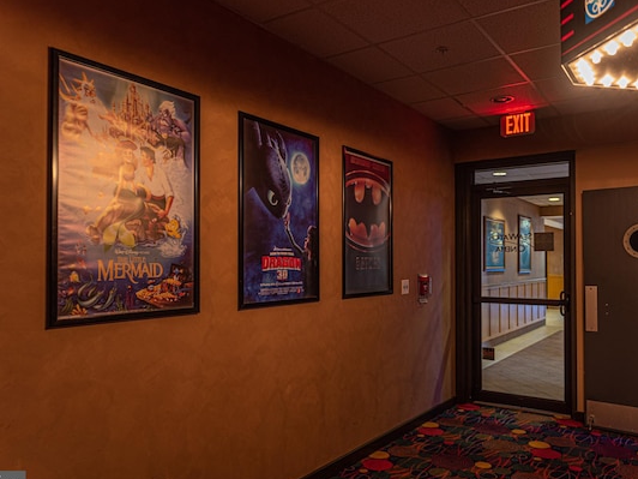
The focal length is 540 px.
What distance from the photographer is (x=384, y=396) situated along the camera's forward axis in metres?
4.66

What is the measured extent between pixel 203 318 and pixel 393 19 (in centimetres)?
213

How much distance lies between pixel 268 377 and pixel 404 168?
2524mm

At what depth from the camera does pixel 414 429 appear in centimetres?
504

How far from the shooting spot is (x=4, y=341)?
7.06ft

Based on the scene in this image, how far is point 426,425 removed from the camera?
5.18m

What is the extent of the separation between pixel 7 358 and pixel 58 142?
0.92m

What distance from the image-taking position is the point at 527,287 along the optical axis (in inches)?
226

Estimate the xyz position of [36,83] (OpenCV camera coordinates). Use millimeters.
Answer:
(-1190, -657, 2279)

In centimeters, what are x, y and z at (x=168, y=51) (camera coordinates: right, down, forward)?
(-80, -100, 285)

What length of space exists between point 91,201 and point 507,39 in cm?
277

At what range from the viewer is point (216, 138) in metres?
3.11

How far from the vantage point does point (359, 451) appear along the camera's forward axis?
4.27 m

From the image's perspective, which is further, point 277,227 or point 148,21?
point 277,227

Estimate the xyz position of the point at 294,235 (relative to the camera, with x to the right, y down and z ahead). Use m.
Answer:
(-0.17, -0.02, 3.67)

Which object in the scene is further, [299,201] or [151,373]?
[299,201]

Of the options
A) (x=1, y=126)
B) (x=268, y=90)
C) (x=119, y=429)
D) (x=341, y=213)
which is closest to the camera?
(x=1, y=126)

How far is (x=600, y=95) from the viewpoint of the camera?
4.76m

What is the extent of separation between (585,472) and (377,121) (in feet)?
10.7

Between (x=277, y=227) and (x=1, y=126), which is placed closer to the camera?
(x=1, y=126)

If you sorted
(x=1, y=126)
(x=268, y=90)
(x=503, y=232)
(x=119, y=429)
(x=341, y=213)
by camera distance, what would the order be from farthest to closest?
(x=503, y=232) > (x=341, y=213) > (x=268, y=90) > (x=119, y=429) > (x=1, y=126)

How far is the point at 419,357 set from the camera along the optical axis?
5255 millimetres

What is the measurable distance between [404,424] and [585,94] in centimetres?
337
